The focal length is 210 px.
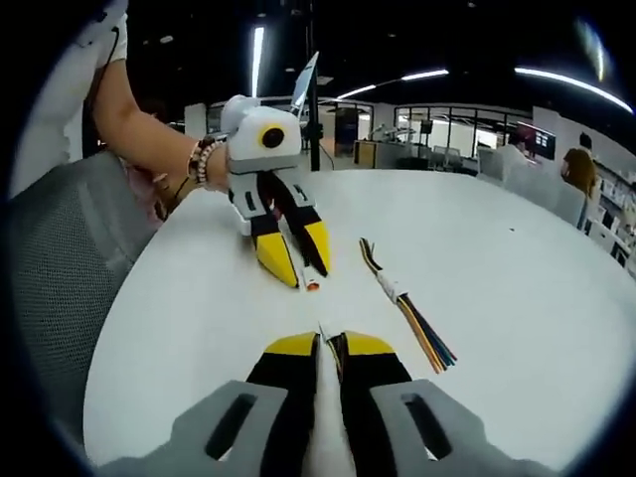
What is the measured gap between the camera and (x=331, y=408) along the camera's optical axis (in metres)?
0.08

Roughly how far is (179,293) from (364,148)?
5.16m

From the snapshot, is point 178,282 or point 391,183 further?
point 391,183

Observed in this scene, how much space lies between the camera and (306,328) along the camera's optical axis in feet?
0.43

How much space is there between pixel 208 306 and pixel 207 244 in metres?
0.11

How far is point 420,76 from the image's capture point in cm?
319.9

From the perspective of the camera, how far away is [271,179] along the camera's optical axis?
214 mm

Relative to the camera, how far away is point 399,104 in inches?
193.99

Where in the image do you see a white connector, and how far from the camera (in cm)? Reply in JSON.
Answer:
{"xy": [391, 286], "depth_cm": 15.8}

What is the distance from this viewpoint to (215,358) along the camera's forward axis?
10.4 cm

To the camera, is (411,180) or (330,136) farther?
(330,136)

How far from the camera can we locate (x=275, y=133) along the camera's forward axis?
17.3cm

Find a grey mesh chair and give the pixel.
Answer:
(50,268)

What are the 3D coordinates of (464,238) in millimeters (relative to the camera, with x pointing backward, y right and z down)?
(-247, 196, -5)

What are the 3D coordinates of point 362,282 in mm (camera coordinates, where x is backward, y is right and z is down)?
(-174, 32, 35)

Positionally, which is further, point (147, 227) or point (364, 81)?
point (364, 81)

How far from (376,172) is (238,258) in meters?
0.57

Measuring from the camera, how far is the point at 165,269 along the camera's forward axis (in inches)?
7.08

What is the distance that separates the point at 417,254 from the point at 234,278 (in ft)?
0.61
